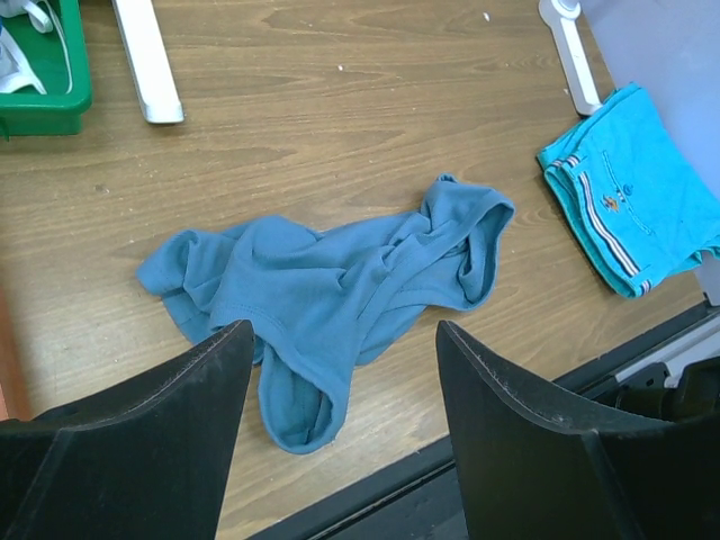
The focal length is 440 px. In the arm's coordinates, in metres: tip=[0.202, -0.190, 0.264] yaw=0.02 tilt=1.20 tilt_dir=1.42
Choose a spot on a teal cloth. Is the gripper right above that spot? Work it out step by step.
Teal cloth: pixel (329, 297)
Going straight down, the gripper lands at: (236, 377)
Error right in the image ≈ 0.066 m
Error up in the image ≈ 0.066 m
Image right, in the arm's axes = (cos(yaw), sin(yaw)) = (cos(0.02), sin(0.02)) = (1.000, 0.020)
Image up, in the arm's axes = (-sin(yaw), cos(yaw)) = (-0.020, 1.000)
Move = error right × image right + error up × image up = 0.066 × (1.000, 0.020) + 0.066 × (-0.020, 1.000) = (0.065, 0.067) m
Target = tip + move = (0.202, -0.190) + (0.065, 0.067) = (0.267, -0.123) m
Length of the move = √(0.065² + 0.067²) = 0.093 m
Lined up (within 0.02 m)? 0.093 ≥ 0.02, so no
